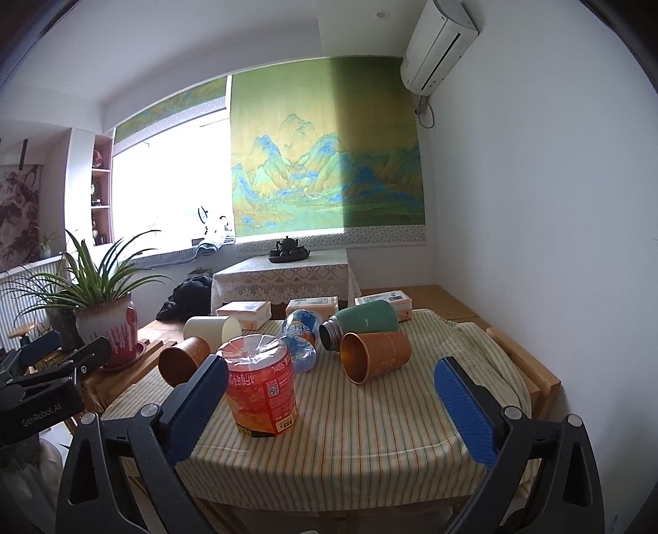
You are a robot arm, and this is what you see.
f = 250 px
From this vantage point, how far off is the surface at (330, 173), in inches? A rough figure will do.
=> 69
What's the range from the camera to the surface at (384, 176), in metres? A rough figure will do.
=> 1.73
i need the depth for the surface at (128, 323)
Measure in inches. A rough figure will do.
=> 16
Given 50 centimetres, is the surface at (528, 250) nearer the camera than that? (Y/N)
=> N
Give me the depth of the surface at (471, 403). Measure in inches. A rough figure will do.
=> 3
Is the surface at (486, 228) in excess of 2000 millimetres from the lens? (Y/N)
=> N
